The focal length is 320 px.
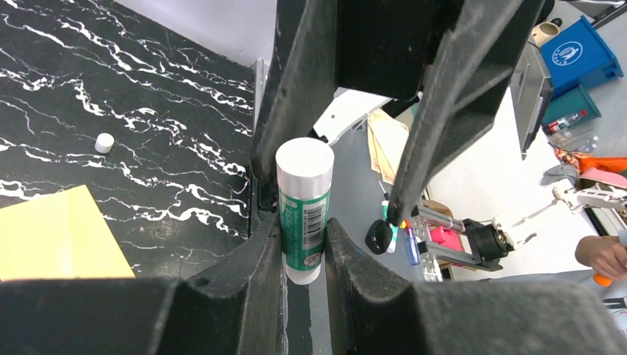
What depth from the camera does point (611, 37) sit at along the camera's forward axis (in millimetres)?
2168

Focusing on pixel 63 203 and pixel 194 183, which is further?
pixel 194 183

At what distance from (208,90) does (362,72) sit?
532mm

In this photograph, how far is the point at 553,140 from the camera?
2108 millimetres

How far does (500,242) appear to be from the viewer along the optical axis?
38.67 inches

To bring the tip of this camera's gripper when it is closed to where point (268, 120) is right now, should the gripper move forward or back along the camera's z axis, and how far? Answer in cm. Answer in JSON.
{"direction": "back", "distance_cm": 4.3}

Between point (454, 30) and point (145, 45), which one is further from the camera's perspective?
point (145, 45)

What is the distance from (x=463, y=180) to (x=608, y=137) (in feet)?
2.940

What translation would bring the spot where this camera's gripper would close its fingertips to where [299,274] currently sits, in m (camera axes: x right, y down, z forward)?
(-0.001, 0.023, -0.011)

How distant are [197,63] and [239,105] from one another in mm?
114

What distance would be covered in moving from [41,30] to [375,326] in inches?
24.76

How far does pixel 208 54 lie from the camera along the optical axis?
2.188 ft

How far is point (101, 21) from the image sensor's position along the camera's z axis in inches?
21.19

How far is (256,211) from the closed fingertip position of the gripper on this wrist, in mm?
435

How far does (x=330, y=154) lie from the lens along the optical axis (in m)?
0.109

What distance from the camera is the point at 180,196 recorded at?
0.493 m

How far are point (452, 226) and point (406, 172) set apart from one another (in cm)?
100.5

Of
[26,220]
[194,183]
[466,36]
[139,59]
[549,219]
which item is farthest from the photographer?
[549,219]

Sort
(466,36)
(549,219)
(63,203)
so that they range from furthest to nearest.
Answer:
(549,219), (63,203), (466,36)

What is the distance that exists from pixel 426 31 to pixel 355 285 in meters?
0.115

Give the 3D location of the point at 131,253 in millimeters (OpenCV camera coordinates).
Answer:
(-230, 95, 415)

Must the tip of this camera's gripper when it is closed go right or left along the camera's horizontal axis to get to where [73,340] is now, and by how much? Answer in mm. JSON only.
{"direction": "left", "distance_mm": 20}

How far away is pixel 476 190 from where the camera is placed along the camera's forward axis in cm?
232.8

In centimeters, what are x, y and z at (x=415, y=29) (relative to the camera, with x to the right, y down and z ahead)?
(4.6, -6.4, 13.5)

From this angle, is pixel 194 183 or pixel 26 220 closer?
pixel 26 220

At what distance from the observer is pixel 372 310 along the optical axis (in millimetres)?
46

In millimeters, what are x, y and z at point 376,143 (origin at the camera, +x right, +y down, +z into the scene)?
(203, -110, 942)
